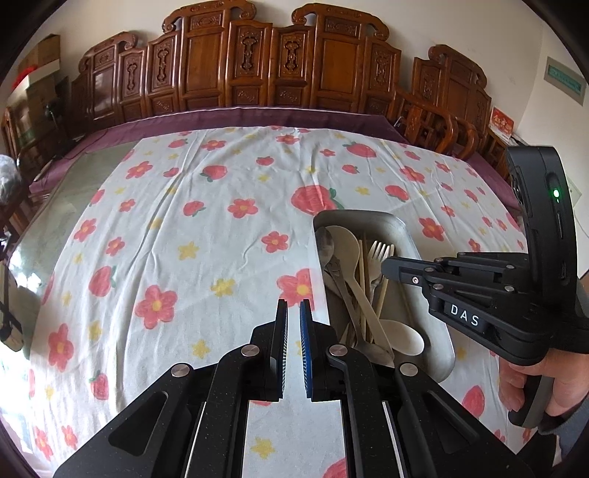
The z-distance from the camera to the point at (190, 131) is 20 inches.
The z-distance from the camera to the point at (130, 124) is 34 inches.
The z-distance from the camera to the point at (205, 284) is 10 inches.
